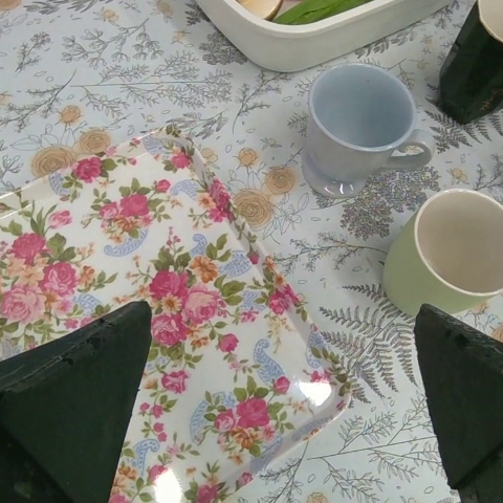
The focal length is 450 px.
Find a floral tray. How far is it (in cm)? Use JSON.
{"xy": [123, 274], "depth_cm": 37.2}
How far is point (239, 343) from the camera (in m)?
0.363
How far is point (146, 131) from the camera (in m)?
0.426
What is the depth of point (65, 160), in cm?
40.8
